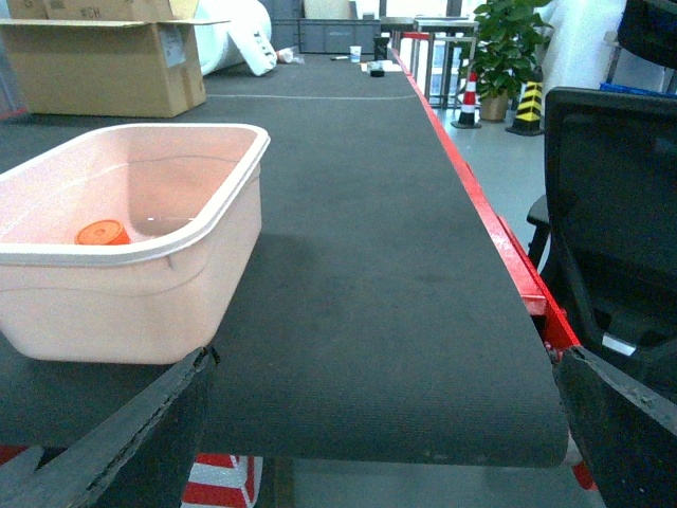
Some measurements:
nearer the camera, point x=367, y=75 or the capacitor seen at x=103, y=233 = the capacitor seen at x=103, y=233
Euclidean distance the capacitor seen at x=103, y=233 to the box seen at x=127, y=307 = 0.142 m
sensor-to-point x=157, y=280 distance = 0.313 m
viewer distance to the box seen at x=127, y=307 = 0.329 m
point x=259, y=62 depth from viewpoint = 1.932 m
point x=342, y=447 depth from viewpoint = 0.361 m
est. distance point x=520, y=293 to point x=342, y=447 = 0.278 m
